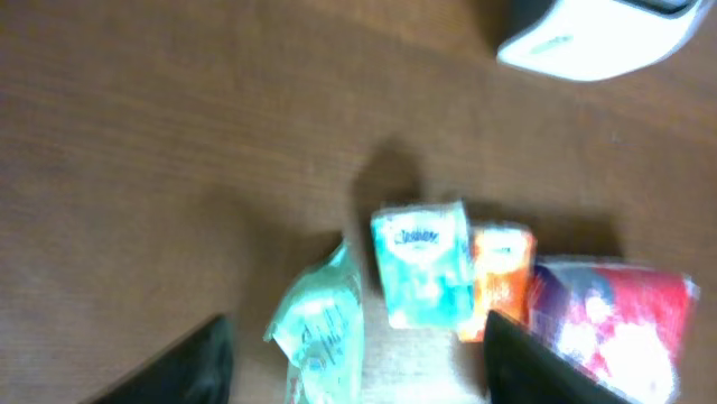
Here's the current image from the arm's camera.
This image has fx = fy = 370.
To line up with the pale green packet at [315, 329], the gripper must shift left.
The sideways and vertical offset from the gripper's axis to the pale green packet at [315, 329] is 2 centimeters left and 7 centimeters down.
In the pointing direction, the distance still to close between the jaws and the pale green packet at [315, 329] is 7 centimeters.
